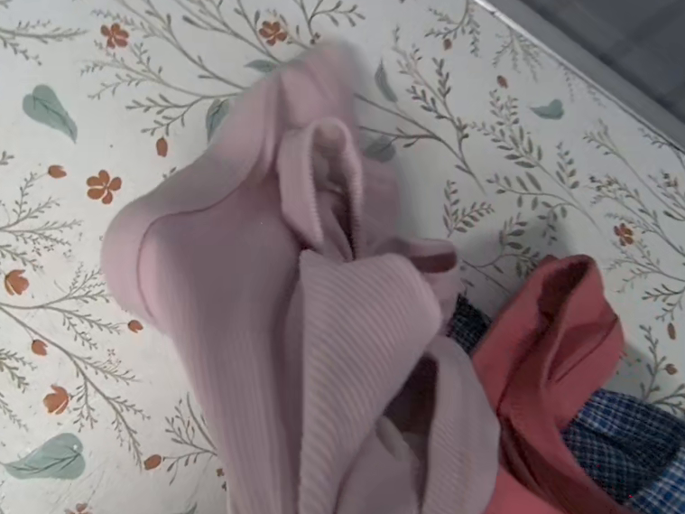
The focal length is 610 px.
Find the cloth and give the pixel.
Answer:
[295, 305]

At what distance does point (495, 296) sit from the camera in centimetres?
37.1

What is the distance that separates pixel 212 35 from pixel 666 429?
1.042ft

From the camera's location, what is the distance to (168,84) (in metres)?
0.328

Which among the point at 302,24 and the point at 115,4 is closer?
the point at 115,4

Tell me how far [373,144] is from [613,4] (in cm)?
21.0

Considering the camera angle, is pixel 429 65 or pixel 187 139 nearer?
pixel 187 139

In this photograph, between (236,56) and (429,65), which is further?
(429,65)

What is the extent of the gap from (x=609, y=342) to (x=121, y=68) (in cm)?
29.9

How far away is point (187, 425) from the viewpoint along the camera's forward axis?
0.295 metres

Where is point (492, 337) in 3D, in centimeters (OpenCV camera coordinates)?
(7.6, 3.9, 32.3)

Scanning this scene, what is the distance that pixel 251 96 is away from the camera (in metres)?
0.290

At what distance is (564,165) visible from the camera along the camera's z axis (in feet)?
1.347

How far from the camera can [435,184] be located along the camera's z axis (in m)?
0.373

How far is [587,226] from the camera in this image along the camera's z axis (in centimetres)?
40.7

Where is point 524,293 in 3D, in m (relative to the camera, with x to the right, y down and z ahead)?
(0.097, 0.018, 0.337)

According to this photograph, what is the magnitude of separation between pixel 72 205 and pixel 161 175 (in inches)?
1.84

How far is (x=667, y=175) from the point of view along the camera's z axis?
440 mm
